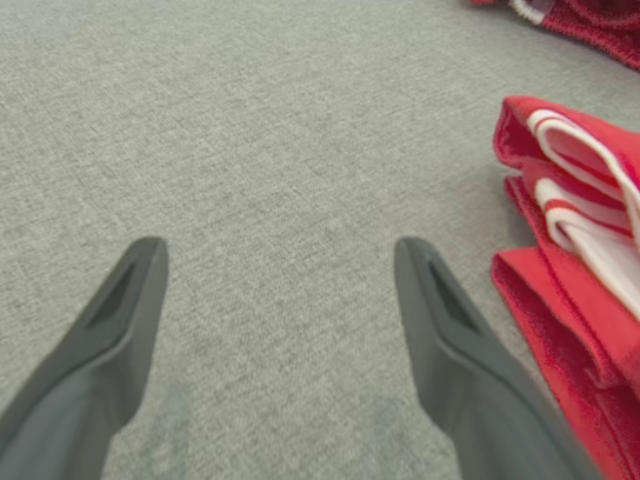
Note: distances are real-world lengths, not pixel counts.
**Give me the direct distance from pixel (141,450) to pixel (82,128).**
around 11.8 centimeters

**What's the distance from my viewpoint to pixel (508,245)?**
around 18.3 centimeters

**If you measured straight from pixel (508,245) to pixel (119,286) with a ruler, what would you get?**
around 13.1 centimeters

